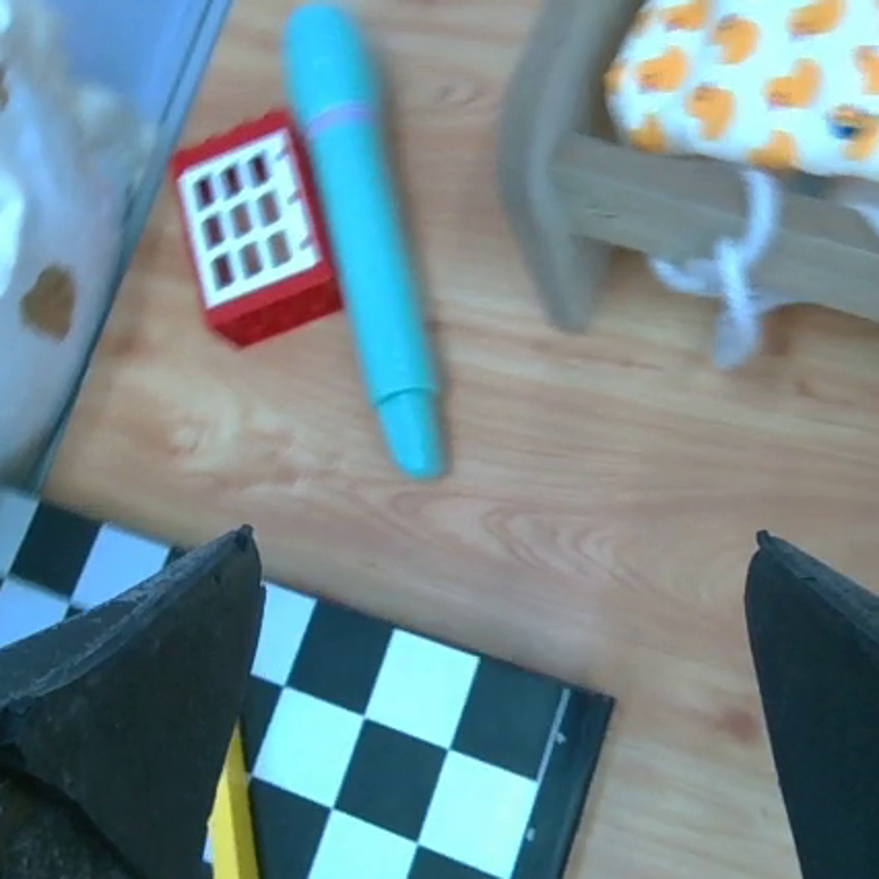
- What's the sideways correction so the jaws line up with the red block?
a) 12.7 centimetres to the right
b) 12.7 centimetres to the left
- b) 12.7 centimetres to the left
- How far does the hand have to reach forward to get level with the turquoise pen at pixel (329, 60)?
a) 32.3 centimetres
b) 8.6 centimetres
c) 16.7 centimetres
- a) 32.3 centimetres
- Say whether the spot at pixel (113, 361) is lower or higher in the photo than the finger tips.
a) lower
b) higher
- b) higher
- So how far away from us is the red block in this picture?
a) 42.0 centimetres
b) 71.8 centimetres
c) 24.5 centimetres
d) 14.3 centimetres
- a) 42.0 centimetres
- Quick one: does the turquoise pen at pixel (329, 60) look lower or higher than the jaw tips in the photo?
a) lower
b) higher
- b) higher
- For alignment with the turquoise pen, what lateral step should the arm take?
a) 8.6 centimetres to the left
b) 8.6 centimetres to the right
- a) 8.6 centimetres to the left
